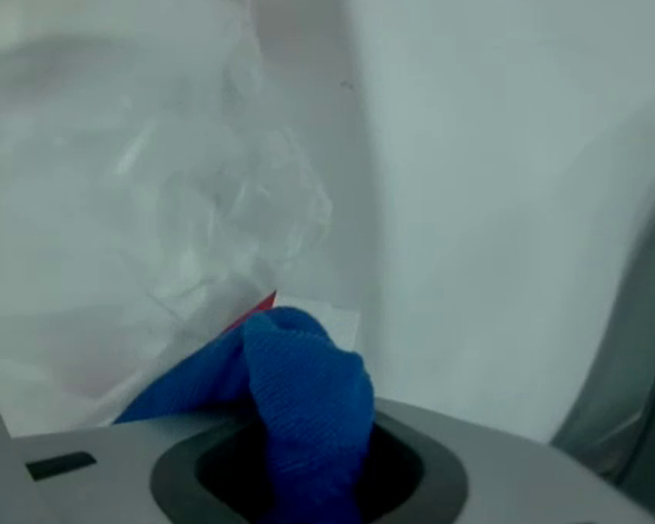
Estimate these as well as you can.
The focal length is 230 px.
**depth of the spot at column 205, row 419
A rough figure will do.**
7cm

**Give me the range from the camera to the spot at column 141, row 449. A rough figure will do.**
4cm

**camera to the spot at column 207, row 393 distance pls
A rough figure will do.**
8cm

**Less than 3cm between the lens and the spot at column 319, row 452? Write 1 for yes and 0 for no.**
0

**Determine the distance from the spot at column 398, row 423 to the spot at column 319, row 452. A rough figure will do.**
3cm

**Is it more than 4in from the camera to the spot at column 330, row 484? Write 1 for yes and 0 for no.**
0

